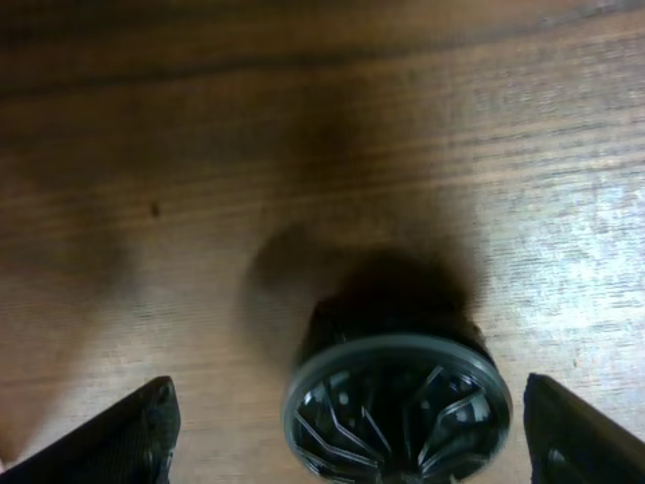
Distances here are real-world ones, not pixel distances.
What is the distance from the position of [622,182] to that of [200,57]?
9.2cm

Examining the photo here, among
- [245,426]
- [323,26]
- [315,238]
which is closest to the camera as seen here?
[323,26]

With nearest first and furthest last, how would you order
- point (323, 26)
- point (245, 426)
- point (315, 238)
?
point (323, 26)
point (315, 238)
point (245, 426)

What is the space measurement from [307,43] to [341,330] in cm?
6.0

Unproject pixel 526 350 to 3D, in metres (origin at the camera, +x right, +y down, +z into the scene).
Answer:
(0.055, 0.029, 0.114)

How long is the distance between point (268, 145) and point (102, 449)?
0.205 ft

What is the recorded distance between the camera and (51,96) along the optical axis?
9.1cm

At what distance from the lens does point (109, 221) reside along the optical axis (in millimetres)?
105

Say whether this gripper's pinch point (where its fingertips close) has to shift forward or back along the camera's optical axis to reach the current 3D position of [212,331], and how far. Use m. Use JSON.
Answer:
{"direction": "forward", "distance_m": 0.024}

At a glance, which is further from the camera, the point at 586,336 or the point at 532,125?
the point at 586,336

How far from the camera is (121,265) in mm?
110

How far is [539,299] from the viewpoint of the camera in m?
0.11

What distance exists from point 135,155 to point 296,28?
0.04 meters

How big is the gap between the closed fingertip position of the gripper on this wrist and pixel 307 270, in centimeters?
3.1

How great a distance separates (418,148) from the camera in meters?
0.09

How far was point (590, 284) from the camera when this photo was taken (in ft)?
0.34

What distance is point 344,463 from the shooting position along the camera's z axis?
0.313 ft

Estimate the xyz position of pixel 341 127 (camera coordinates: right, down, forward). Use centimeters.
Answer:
(0.4, -2.4, 9.0)

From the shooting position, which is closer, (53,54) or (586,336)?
(53,54)

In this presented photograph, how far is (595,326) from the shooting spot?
109mm

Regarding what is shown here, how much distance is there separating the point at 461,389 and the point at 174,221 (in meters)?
0.07

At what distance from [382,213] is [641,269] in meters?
0.06

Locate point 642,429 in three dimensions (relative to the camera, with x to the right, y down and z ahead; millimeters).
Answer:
(96, 56, 126)

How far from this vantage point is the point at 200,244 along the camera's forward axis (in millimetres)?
106

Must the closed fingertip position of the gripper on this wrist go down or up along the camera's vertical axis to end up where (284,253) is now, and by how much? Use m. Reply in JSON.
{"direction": "up", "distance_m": 0.032}

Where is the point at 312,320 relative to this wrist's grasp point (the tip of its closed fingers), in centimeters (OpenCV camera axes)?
(-0.6, -1.5, 1.7)
